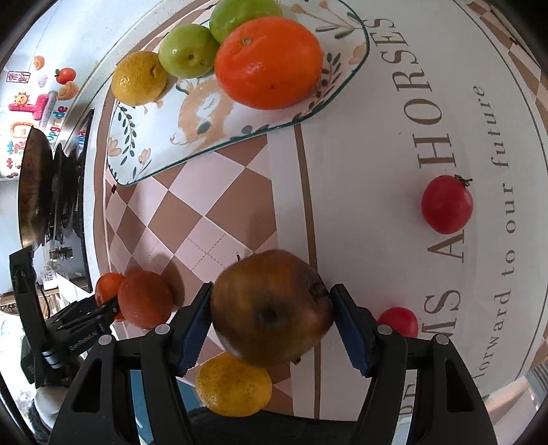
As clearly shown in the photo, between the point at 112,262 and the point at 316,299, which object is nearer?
the point at 316,299

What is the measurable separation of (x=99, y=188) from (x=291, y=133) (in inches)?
12.13

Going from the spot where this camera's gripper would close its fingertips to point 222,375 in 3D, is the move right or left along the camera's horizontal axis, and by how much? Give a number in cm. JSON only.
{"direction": "left", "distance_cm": 3.4}

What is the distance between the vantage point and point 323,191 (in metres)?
0.12

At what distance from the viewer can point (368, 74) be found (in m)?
0.10

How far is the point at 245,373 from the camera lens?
0.391 ft

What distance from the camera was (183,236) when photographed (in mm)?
171

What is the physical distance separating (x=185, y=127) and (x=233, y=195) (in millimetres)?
79

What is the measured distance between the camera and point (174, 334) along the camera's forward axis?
0.07 meters

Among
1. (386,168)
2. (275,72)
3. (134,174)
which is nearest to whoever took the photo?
(275,72)

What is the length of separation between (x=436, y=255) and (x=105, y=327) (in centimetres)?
26.0

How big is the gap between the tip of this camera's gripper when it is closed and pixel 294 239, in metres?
0.04

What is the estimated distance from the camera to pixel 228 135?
123 millimetres

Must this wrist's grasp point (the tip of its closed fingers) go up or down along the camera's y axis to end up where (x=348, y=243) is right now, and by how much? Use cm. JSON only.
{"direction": "up", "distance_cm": 3.0}

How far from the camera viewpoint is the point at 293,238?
0.13 meters

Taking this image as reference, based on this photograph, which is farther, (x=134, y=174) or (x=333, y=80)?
(x=134, y=174)

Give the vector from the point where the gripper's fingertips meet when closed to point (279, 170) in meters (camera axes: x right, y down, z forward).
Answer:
(0.003, -0.077, 0.005)

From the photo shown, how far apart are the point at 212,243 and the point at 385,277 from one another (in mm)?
125

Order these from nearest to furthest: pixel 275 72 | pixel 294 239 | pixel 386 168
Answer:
pixel 275 72, pixel 386 168, pixel 294 239

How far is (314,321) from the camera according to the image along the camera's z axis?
8.3cm

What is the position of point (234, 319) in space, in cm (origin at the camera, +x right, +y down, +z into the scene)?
(-1.6, 3.7, 8.3)

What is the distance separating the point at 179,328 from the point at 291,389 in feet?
0.42

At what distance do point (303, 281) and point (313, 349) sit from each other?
0.08 m

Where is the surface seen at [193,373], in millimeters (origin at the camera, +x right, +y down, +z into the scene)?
(-90, 160, 188)

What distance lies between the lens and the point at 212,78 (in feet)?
0.47

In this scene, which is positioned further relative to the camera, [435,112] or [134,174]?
[134,174]

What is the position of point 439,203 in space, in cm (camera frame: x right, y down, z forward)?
(8.5, -1.5, 8.2)
